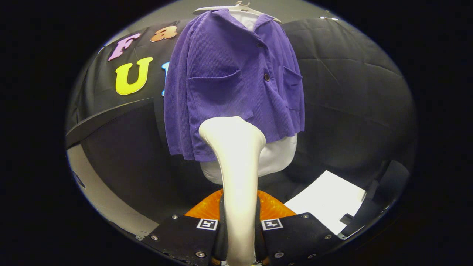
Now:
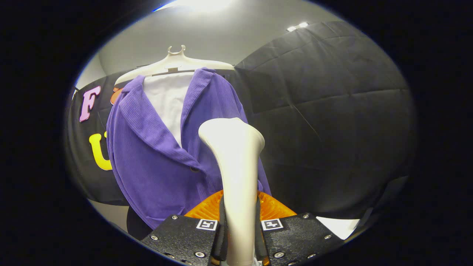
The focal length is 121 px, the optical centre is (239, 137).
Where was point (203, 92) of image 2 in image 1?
[267, 22]
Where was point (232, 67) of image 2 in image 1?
[280, 21]
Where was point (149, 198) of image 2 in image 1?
[215, 56]
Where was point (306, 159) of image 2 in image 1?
[325, 101]
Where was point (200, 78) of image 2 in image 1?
[265, 16]
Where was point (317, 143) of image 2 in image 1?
[336, 89]
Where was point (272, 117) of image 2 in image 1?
[301, 65]
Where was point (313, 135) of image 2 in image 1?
[333, 81]
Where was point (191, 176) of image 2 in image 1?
[257, 50]
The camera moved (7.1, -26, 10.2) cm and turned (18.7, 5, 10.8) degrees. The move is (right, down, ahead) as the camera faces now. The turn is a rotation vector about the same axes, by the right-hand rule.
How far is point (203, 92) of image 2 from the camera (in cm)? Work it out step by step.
Match in image 1: (267, 22)
Lens distortion: too large to triangulate
Depth by eye ~ 23.3 cm
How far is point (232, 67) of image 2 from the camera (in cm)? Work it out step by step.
Match in image 1: (280, 21)
Lens distortion: too large to triangulate
Depth by eye ~ 33.0 cm
